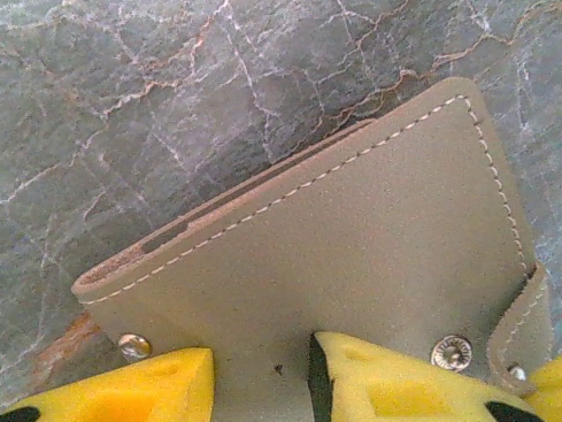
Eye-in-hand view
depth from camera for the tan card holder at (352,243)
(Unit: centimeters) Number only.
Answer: 8.8
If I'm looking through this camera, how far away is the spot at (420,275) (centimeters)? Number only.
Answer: 9.3
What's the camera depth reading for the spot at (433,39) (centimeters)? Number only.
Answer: 10.6
